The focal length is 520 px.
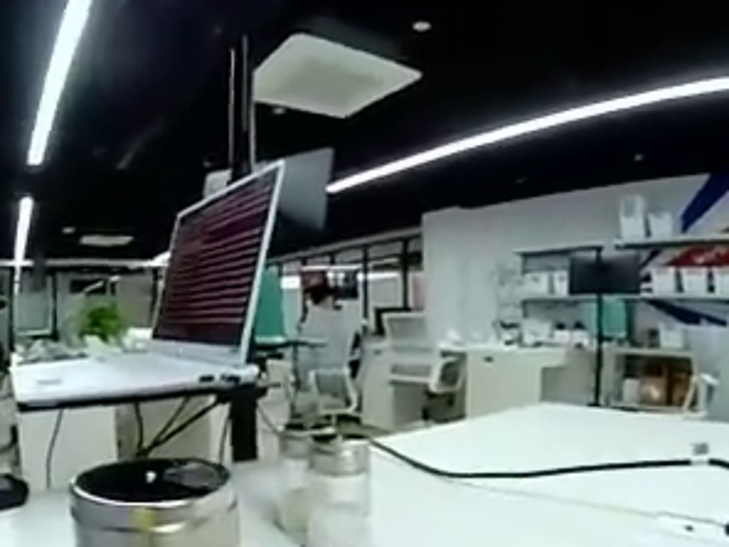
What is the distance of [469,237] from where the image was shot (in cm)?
549.6

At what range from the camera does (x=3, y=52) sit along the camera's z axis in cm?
250.1

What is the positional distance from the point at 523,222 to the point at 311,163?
3.793 m

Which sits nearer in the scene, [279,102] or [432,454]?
[432,454]

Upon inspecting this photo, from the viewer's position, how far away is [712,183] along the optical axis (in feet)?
14.291

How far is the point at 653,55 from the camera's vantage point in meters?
3.028

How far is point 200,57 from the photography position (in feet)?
1.940

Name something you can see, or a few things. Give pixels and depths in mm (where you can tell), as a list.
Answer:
- black cable (577, 471)
- laptop (185, 282): 739 mm

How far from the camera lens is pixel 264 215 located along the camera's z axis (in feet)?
1.941

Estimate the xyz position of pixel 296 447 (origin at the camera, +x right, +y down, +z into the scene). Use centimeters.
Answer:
(-5.2, 13.4, 38.4)

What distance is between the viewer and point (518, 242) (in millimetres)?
5278

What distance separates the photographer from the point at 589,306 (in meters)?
4.670

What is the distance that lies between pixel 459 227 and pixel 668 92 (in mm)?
2897

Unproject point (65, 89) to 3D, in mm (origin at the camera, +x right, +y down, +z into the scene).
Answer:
(-2007, -1383, 3053)

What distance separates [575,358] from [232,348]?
3.800 metres

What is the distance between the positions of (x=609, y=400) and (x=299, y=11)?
4162 millimetres

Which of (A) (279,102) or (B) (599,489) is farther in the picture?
(A) (279,102)

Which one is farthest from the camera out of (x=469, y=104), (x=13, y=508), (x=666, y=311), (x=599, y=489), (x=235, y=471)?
(x=666, y=311)
